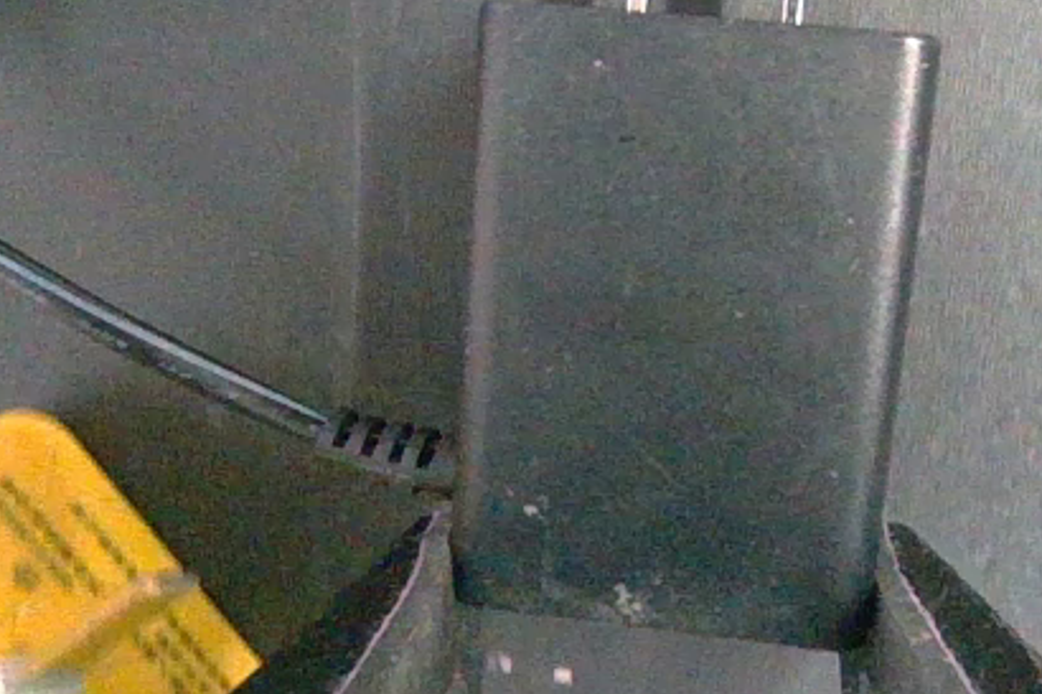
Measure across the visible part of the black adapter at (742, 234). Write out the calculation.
Physical size ≈ 3.4 cm
Endpoints: (476, 205), (910, 253)
Size in pixels = √((910 − 476)² + (253 − 205)²) = 437 px
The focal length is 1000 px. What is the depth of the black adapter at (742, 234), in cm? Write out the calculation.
Distance from the camera = focal length × physical size ÷ size in pixels = 1000 × 3.4 ÷ 437 = 7.8 cm
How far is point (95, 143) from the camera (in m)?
0.104
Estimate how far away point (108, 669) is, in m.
0.098
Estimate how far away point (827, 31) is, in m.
0.074
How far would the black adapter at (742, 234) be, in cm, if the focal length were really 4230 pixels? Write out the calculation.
Distance from the camera = focal length × physical size ÷ size in pixels = 4230 × 3.4 ÷ 437 = 32.9 cm
